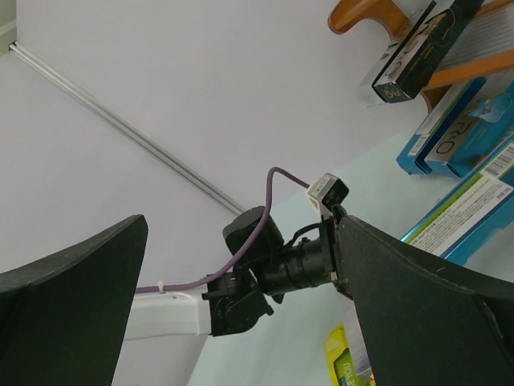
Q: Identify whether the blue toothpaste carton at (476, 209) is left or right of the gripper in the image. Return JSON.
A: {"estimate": "right"}
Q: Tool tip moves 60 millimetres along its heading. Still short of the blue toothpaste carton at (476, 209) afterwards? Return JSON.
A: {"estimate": true}
